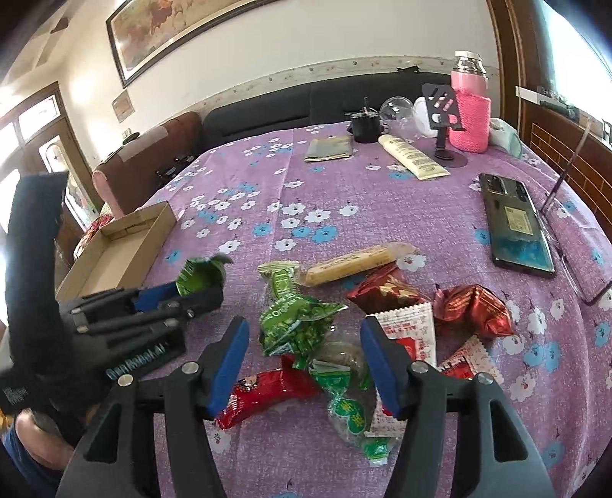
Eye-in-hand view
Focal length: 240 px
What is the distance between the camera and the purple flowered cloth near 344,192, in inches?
It's 10.9 in away.
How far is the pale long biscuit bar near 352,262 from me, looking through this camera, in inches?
Its depth is about 6.4 in.
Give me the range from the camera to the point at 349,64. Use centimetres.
It's roughly 111.3 cm from the lens.
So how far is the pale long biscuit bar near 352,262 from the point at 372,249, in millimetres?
Looks like 26 mm.
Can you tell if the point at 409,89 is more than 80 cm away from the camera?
yes
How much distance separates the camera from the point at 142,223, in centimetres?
About 33.9 cm from the camera.
